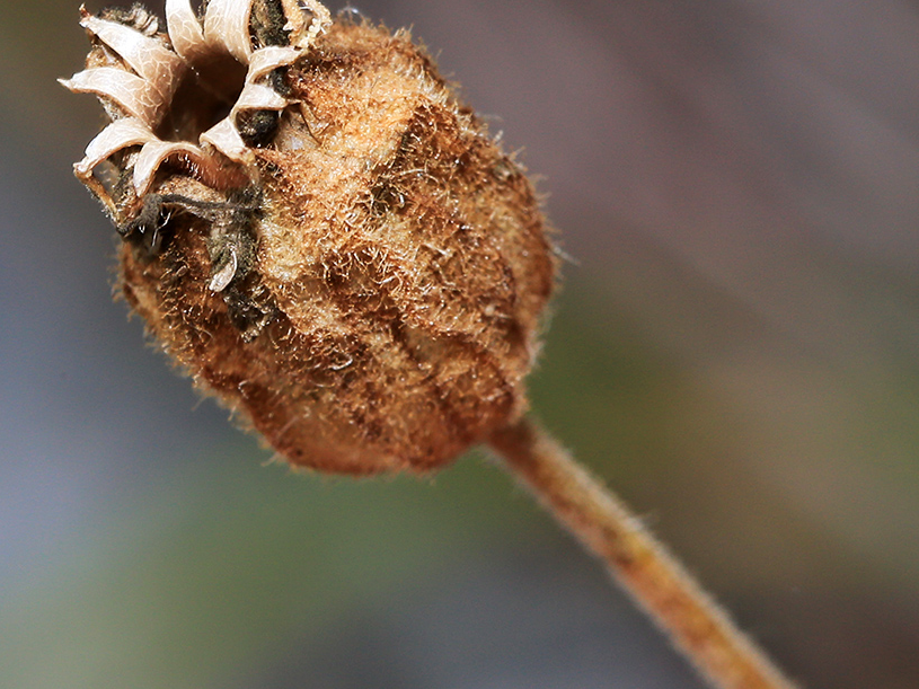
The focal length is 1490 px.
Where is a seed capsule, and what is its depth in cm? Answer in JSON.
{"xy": [315, 222], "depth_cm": 3.7}
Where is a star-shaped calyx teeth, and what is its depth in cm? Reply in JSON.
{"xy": [176, 64], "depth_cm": 3.8}
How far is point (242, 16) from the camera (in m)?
0.037
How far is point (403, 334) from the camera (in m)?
0.040
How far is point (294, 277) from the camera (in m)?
0.038
